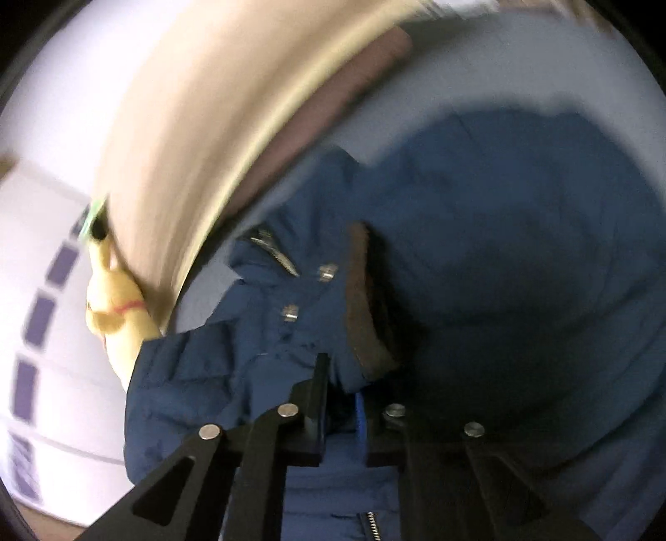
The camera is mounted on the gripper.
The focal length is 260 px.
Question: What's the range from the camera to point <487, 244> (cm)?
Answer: 12.1 cm

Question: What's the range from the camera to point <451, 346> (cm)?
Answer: 11.5 cm

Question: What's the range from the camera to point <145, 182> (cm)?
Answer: 32.4 cm

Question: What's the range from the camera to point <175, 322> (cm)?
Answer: 50.6 cm

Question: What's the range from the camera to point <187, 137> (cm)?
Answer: 28.5 cm

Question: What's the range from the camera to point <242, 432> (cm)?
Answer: 7.2 cm

